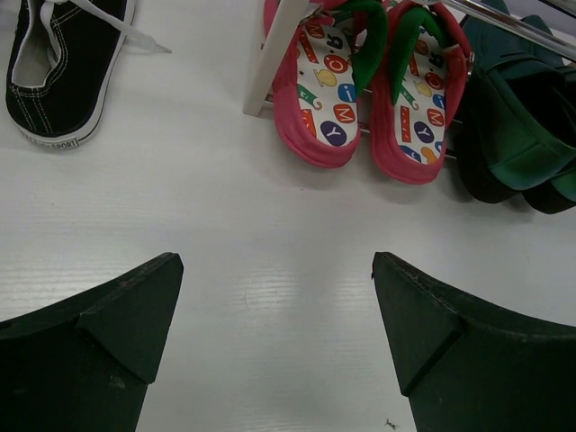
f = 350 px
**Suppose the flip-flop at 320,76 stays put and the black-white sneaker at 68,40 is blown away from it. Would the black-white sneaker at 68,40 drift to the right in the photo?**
no

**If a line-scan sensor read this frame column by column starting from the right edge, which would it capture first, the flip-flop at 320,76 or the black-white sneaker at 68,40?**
the flip-flop

